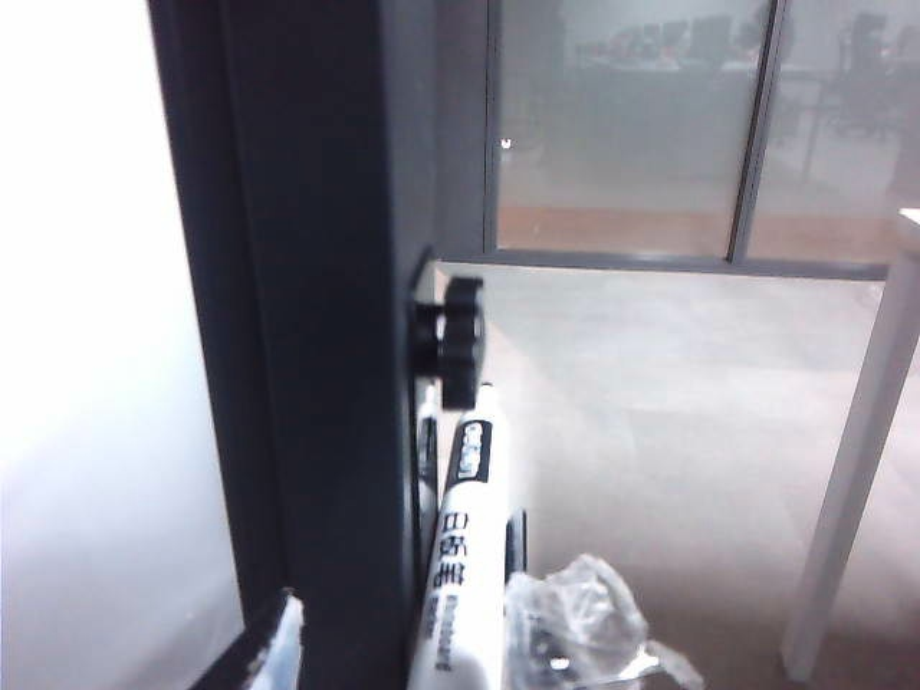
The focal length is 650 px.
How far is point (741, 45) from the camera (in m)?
2.090
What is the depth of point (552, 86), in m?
2.195
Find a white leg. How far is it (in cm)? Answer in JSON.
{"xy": [896, 329], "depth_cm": 69.2}
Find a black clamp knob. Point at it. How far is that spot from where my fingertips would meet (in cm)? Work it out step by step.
Where the fingertips would meet: pixel (407, 597), depth ≈ 9.6 cm
Black clamp knob: pixel (449, 351), depth ≈ 9.8 cm
Ahead = object depth − fingertip depth = 9.8 − 9.6 = 0.2 cm
Right of the fingertips ≈ 0.6 cm
Down from the fingertips ≈ -3.6 cm
Straight-line distance = √(ahead² + right² + down²) = √(0.2² + 0.6² + (-3.6)²) = 3.7 cm
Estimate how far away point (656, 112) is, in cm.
220.3
